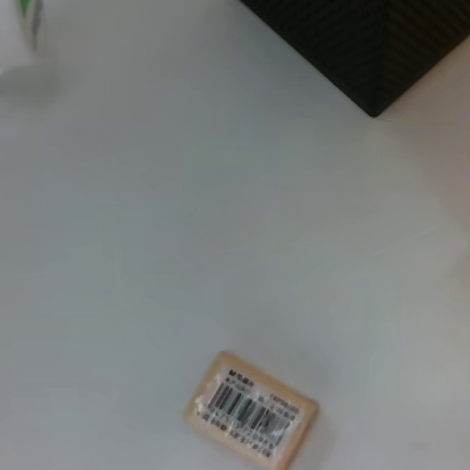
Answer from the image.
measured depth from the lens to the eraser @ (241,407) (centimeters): 21.9
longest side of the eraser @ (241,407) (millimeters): 32
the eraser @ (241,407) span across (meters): 0.022
